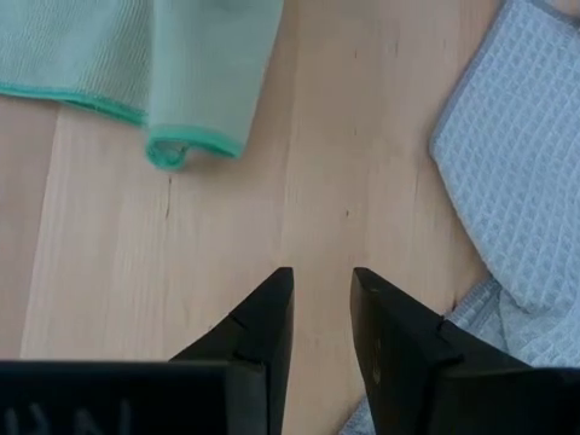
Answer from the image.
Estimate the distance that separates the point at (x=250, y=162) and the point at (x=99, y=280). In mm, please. 108
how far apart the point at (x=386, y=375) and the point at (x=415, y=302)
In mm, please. 16
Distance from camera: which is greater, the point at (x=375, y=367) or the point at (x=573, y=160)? point at (x=573, y=160)
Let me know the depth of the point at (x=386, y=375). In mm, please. 76
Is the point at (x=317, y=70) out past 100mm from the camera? yes
